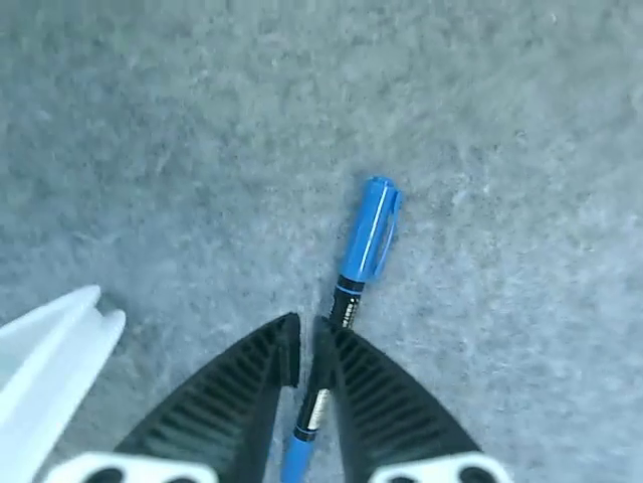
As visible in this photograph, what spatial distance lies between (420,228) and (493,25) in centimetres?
7.9

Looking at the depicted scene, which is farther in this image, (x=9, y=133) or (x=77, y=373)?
(x=9, y=133)

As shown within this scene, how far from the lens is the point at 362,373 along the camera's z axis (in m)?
0.106

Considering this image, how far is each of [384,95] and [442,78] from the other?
22 millimetres

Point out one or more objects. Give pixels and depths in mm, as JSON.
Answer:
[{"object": "pen", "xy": [369, 231], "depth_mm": 174}]

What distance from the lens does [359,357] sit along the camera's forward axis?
11.2 centimetres

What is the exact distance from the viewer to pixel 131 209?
19.6 centimetres

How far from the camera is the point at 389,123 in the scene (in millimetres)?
176

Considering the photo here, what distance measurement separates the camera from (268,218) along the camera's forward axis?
188mm

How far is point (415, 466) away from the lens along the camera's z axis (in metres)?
0.077

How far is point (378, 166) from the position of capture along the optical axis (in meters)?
0.179

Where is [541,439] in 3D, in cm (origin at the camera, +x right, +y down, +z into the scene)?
(8.7, 8.3, 19.1)

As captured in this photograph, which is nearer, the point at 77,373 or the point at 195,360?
the point at 77,373

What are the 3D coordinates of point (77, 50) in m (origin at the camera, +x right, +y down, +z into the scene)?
(-0.106, -0.079, 0.188)

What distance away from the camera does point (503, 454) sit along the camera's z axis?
0.195 metres

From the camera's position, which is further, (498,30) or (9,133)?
(9,133)

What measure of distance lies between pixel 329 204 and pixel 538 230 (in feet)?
0.270

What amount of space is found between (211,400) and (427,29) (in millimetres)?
147
